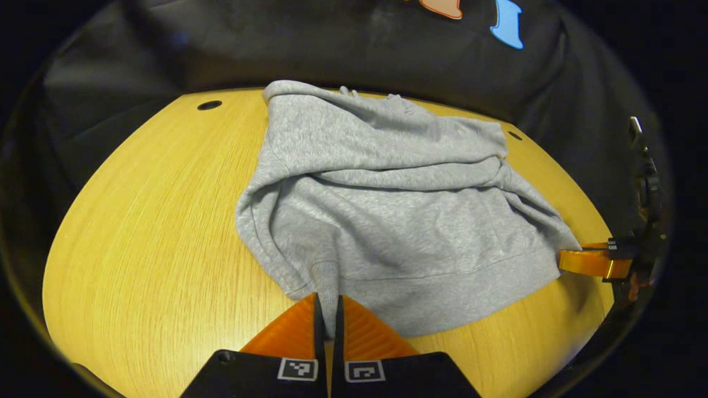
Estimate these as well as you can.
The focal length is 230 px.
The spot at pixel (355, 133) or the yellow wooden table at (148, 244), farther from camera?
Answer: the spot at pixel (355, 133)
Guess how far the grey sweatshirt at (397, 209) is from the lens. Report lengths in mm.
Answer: approx. 216mm
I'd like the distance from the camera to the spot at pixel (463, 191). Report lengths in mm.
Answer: approx. 255mm
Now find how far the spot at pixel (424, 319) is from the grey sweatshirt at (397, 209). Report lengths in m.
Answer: approx. 0.117m
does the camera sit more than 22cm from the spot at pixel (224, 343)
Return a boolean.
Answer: false
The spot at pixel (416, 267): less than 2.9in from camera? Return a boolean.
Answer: false
